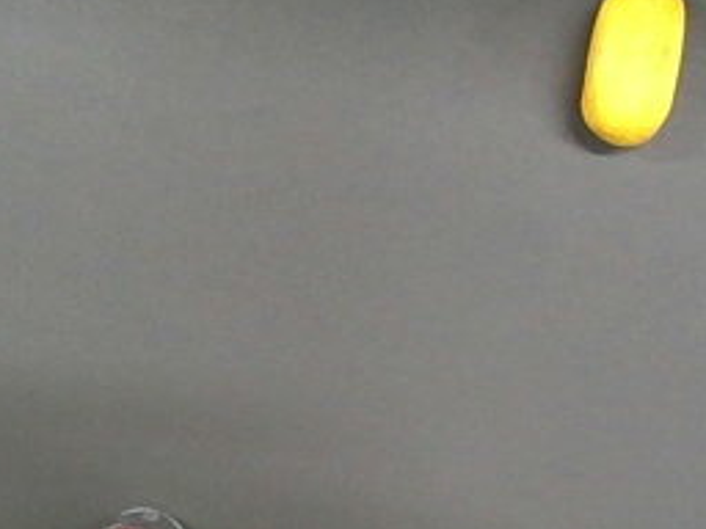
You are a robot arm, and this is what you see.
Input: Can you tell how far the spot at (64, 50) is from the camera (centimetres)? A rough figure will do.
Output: 57 centimetres
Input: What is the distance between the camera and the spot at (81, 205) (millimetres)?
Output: 582 millimetres
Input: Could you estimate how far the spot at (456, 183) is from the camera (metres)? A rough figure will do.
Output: 0.57 metres
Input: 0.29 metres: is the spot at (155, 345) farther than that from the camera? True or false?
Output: true
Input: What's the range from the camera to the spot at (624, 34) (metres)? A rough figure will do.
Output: 0.50 metres
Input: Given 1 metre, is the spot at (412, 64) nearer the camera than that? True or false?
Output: true
